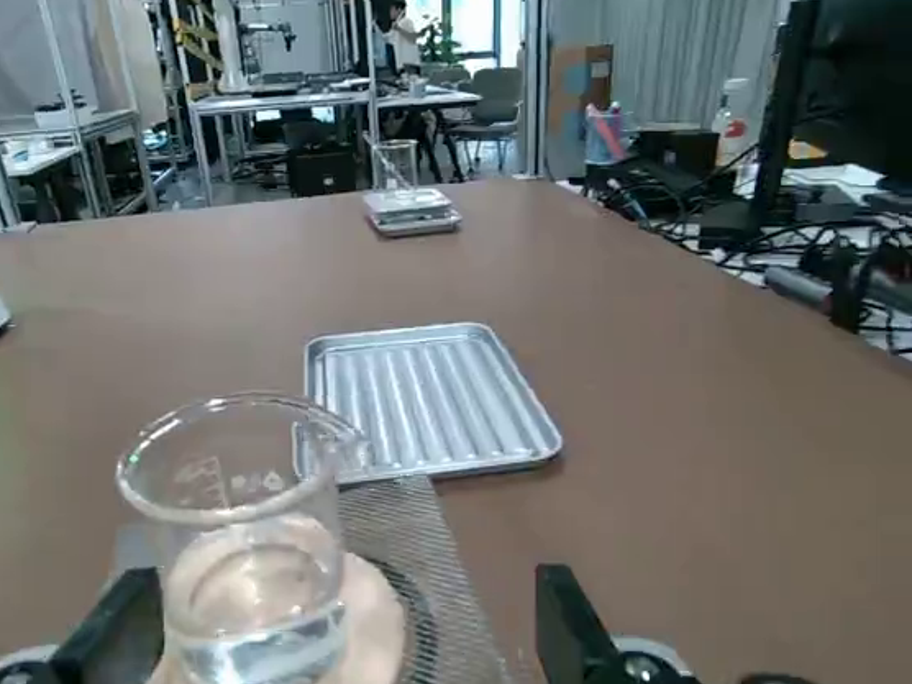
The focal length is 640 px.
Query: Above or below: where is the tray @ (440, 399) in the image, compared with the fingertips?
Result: Above
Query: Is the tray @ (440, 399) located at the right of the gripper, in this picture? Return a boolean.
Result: True
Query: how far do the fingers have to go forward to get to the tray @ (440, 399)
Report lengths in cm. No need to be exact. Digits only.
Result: 40
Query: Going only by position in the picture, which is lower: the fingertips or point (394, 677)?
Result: Point (394, 677)
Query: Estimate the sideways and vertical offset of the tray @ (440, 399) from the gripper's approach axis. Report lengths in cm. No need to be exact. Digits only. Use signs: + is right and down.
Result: (5, 4)
